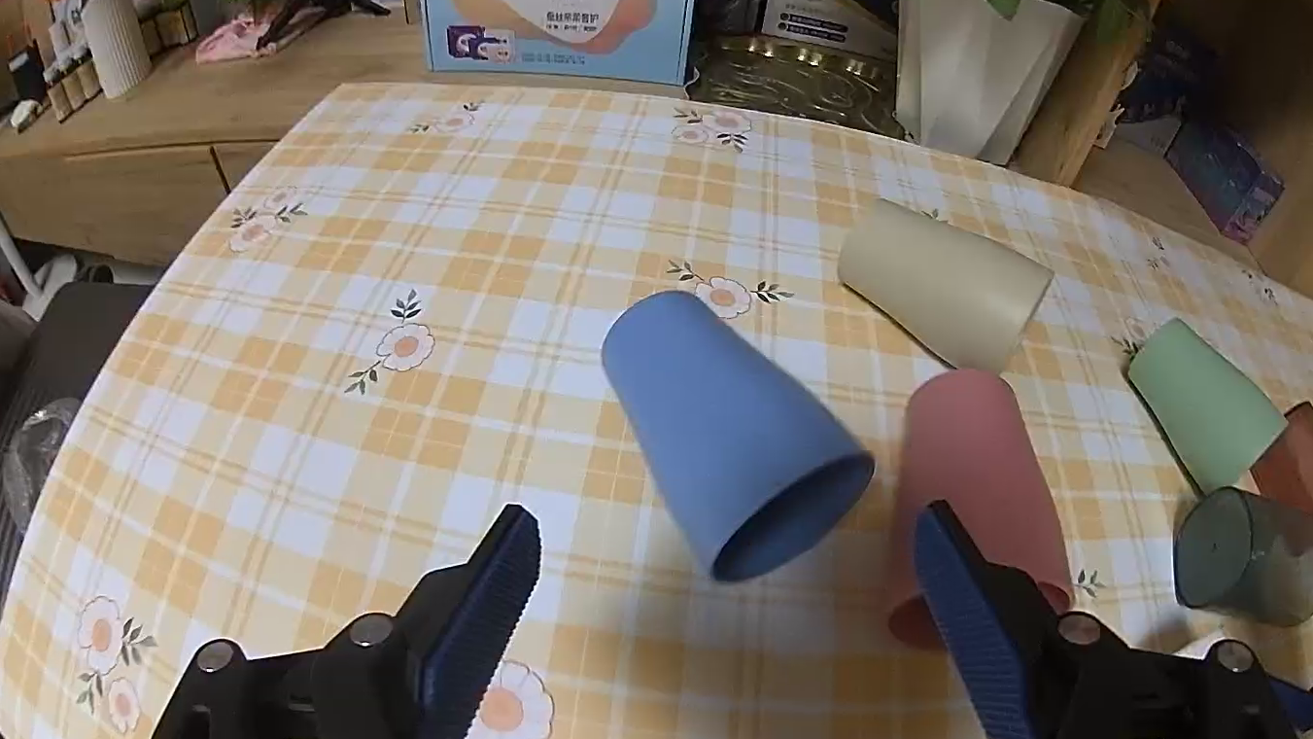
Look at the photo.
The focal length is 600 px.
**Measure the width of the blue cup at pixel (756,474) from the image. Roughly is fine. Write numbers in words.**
six centimetres

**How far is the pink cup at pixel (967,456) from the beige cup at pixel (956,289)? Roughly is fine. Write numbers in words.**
ten centimetres

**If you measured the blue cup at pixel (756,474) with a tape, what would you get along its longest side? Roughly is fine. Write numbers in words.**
twelve centimetres

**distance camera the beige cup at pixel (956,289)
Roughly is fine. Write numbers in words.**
twenty-seven centimetres

